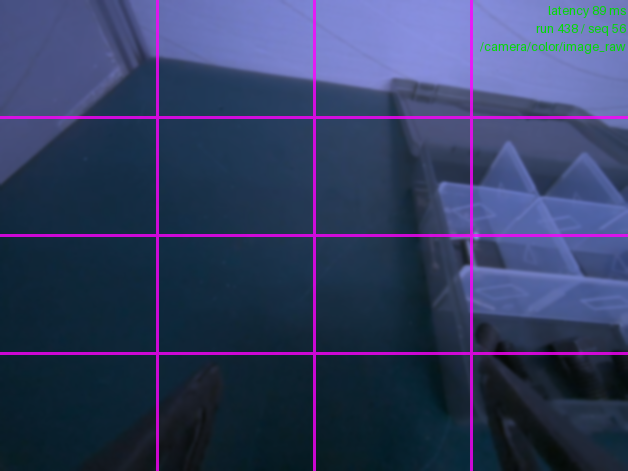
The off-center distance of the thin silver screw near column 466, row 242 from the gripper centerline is 100 mm right.
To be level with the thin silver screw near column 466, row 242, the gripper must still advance 131 mm.
